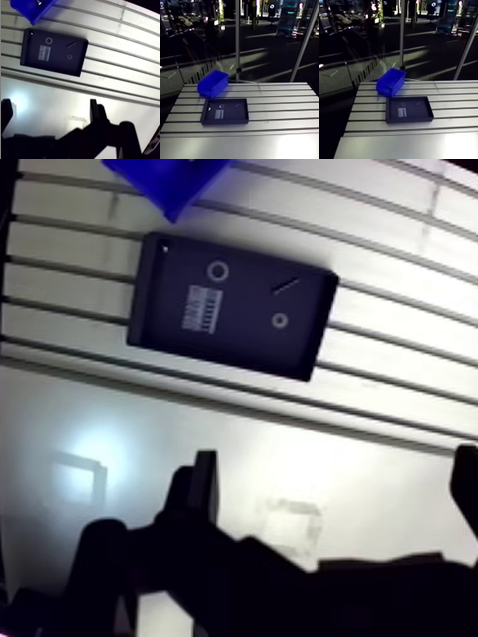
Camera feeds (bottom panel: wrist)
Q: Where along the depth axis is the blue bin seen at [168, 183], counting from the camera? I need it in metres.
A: 0.474 m
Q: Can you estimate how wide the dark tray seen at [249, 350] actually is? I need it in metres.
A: 0.132 m
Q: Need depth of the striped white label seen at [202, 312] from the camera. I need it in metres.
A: 0.533 m
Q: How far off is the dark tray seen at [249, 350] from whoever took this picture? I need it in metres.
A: 0.553 m
